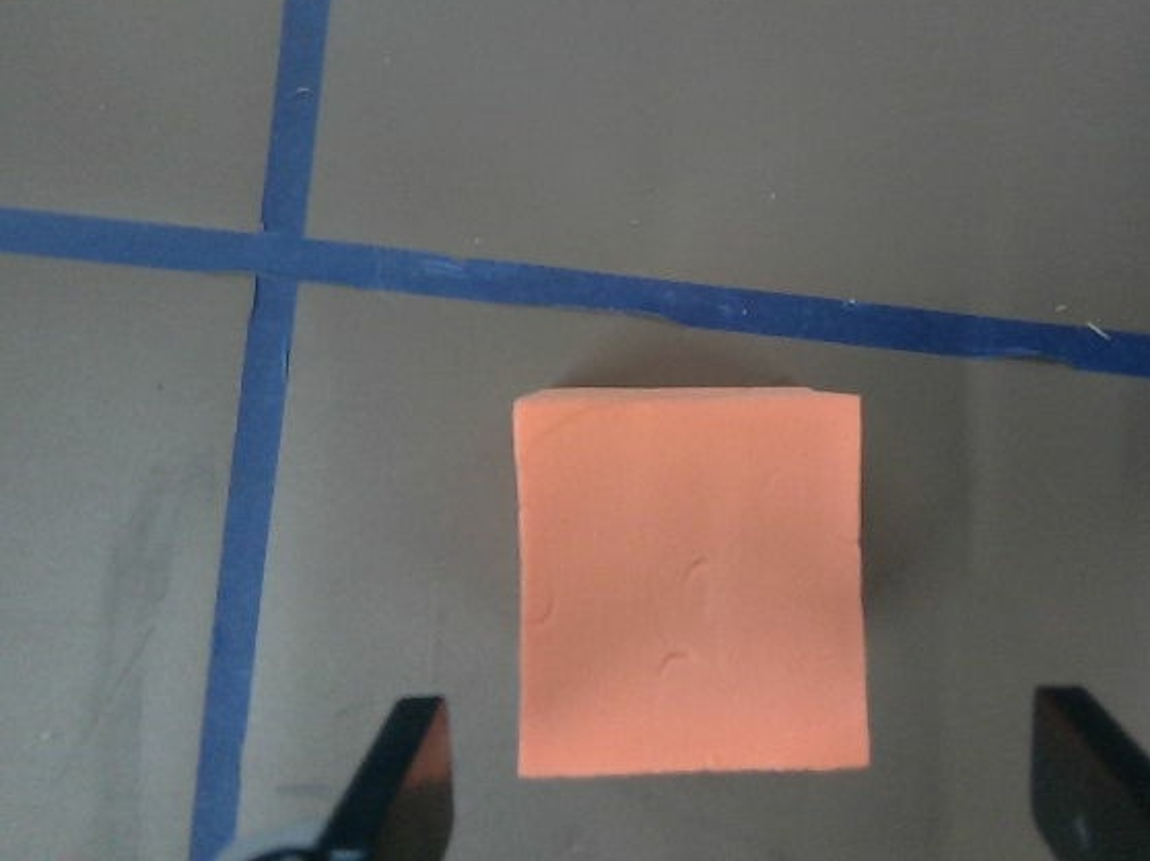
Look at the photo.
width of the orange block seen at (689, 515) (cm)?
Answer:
Somewhere near 5.5 cm.
